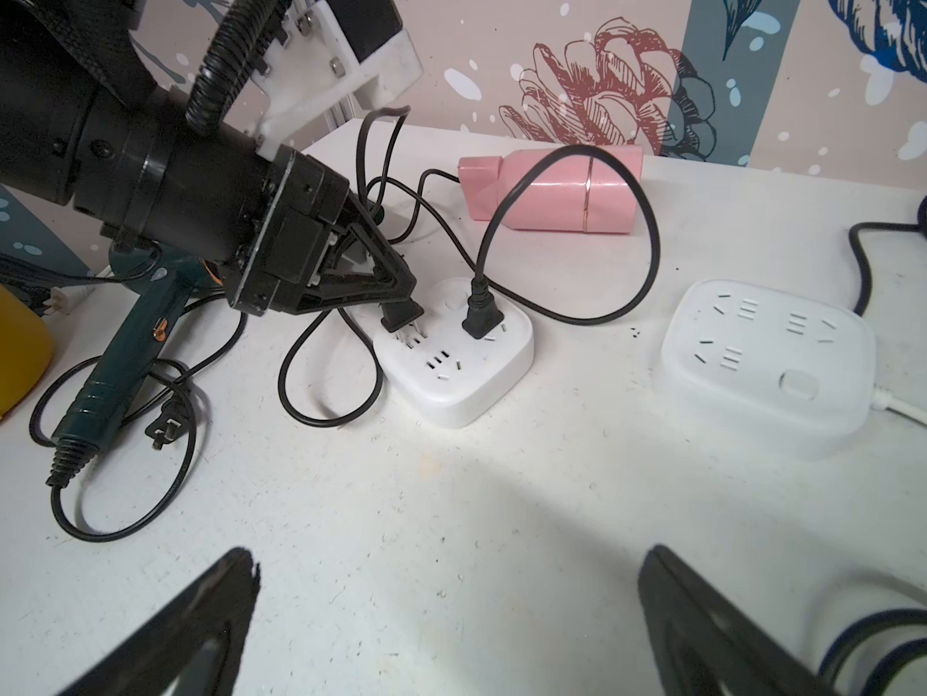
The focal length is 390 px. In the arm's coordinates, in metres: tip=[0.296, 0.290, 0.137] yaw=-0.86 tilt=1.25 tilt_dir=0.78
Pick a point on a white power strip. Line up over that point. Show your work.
White power strip: at (453, 373)
Spot straight below the gripper: (497, 658)
Error right in the image ~ -0.016 m
Error up in the image ~ 0.135 m
Image right, in the arm's axes = (cos(yaw), sin(yaw)) = (cos(-0.86), sin(-0.86)) = (0.652, -0.758)
Image up, in the arm's axes = (-sin(yaw), cos(yaw)) = (0.758, 0.652)
Move = error right * image right + error up * image up = -0.016 * (0.652, -0.758) + 0.135 * (0.758, 0.652) = (0.092, 0.100) m
Goal = tip + move = (0.296, 0.290) + (0.092, 0.100) = (0.388, 0.390) m
Length of the move = sqrt(0.092**2 + 0.100**2) = 0.136 m
Lined up already (within 0.02 m)? 0.136 >= 0.02, so no
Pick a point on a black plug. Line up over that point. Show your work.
Black plug: at (484, 315)
Spot straight below the gripper: (497, 658)
Error right in the image ~ 0.008 m, ignoring height (the point only appears left of the landing spot because of the viewpoint)
Error up in the image ~ 0.165 m
Image right, in the arm's axes = (cos(yaw), sin(yaw)) = (cos(-0.86), sin(-0.86)) = (0.652, -0.758)
Image up, in the arm's axes = (-sin(yaw), cos(yaw)) = (0.758, 0.652)
Move = error right * image right + error up * image up = 0.008 * (0.652, -0.758) + 0.165 * (0.758, 0.652) = (0.130, 0.102) m
Goal = tip + move = (0.296, 0.290) + (0.130, 0.102) = (0.426, 0.392) m
Length of the move = sqrt(0.130**2 + 0.102**2) = 0.165 m
Lined up already (within 0.02 m)? 0.165 >= 0.02, so no
